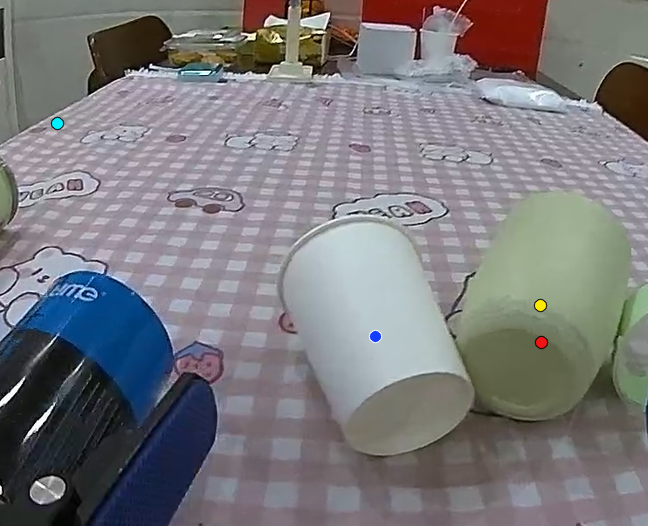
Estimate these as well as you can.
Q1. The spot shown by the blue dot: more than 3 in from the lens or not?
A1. Yes.

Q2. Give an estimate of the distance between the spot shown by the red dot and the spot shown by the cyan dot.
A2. 24.2 in.

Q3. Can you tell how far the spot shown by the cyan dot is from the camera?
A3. 23.5 in.

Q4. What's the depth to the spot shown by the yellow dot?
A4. 7.8 in.

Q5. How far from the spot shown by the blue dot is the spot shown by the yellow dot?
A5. 2.6 in.

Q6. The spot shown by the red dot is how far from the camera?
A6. 7.7 in.

